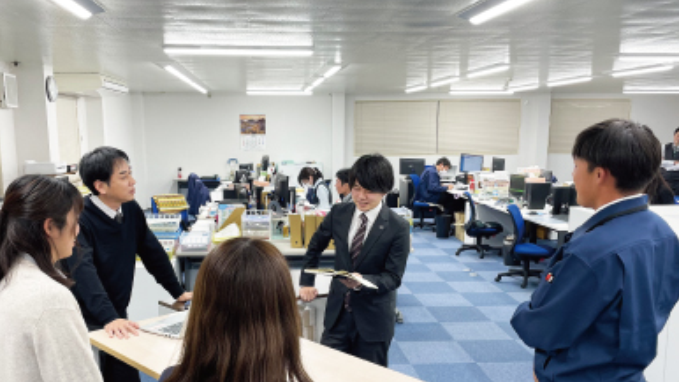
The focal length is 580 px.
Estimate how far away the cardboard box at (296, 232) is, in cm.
504.7
